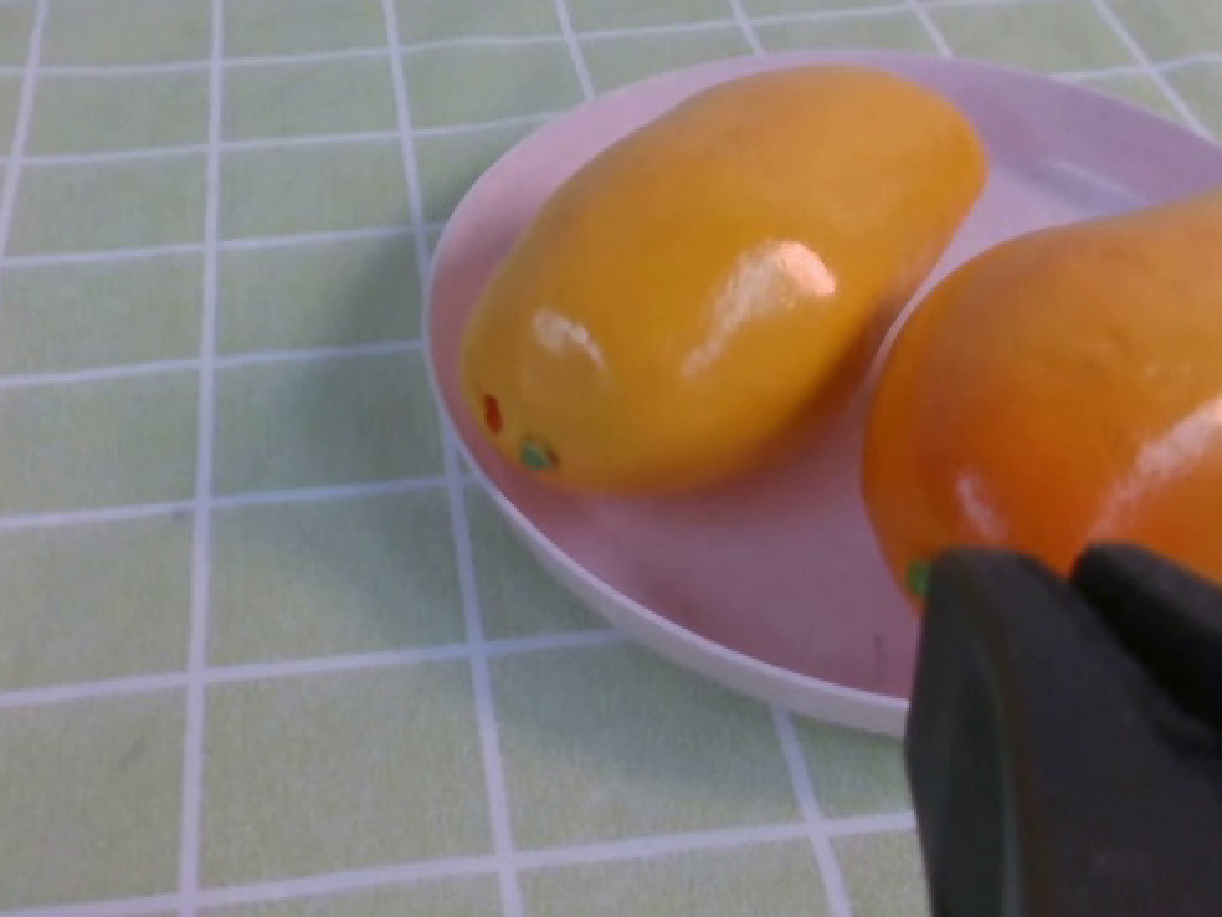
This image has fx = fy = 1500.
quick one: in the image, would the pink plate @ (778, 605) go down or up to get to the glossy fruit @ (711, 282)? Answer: up
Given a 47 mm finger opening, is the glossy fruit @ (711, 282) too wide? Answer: yep
